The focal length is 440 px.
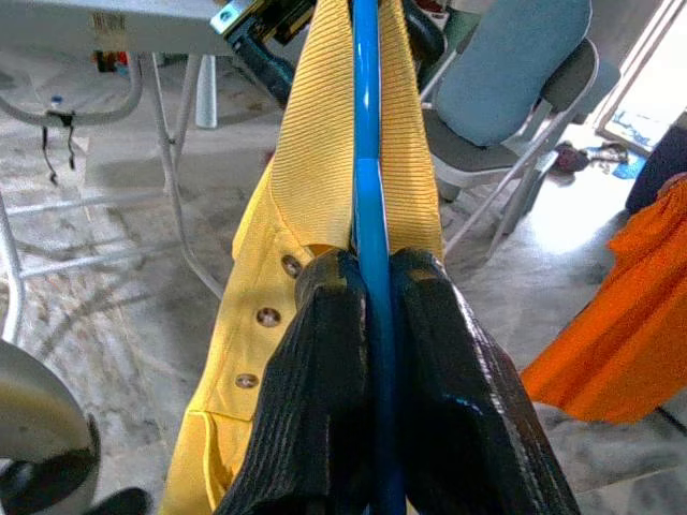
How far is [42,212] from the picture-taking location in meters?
1.19

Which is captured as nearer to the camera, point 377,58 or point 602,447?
point 377,58

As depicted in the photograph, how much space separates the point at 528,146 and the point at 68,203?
1284 millimetres

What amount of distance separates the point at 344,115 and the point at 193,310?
3.359ft

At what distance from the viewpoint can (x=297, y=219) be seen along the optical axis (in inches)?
4.45

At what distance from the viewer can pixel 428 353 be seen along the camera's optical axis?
6.2cm

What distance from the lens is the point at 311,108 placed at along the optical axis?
103 millimetres

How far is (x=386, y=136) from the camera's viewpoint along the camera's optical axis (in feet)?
0.32

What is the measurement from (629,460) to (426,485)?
1192 mm

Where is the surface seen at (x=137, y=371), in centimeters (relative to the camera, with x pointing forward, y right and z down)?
(92.3, -43.8, 24.6)

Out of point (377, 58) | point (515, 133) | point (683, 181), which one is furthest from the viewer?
point (515, 133)

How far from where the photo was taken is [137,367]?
3.049 ft

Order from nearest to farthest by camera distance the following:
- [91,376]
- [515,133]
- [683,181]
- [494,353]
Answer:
[494,353], [683,181], [91,376], [515,133]

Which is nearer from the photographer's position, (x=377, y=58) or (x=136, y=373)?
(x=377, y=58)

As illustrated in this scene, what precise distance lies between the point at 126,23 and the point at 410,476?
585 mm

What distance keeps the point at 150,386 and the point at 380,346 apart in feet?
3.17

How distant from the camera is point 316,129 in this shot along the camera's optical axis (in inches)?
4.12

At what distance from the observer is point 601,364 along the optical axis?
2.712 ft

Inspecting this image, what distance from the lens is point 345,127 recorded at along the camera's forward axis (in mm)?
102

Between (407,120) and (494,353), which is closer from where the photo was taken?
(494,353)

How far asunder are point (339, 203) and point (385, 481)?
0.06m

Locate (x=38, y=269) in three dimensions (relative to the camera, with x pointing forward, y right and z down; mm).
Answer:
(991, -702, 30)

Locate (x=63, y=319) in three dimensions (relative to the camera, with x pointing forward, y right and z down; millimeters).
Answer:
(973, -630, 141)
